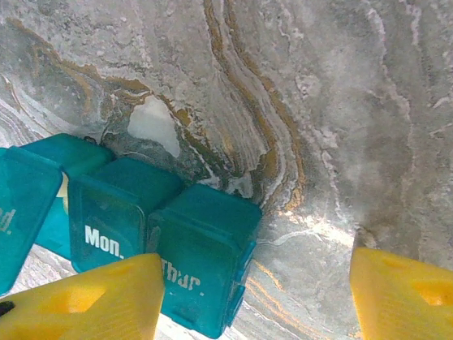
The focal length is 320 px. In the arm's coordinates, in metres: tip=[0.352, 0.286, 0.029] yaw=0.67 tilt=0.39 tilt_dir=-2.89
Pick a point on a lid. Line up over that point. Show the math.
Lid: at (17, 210)
Going straight down, the gripper lands at: (257, 265)
Gap right in the image ≈ -0.068 m
Gap up in the image ≈ 0.017 m
Image right, in the arm's axes = (cos(yaw), sin(yaw)) = (cos(0.67), sin(0.67)) = (0.784, 0.621)
Image up, in the arm's axes = (-sin(yaw), cos(yaw)) = (-0.621, 0.784)
Move = gap right * image right + gap up * image up = -0.068 * (0.784, 0.621) + 0.017 * (-0.621, 0.784) = (-0.064, -0.029) m
Goal = tip + move = (0.352, 0.286) + (-0.064, -0.029) = (0.288, 0.257) m
Length of the move = sqrt((-0.064)^2 + (-0.029)^2) = 0.070 m
Already lined up (within 0.02 m)? 0.070 >= 0.02, so no
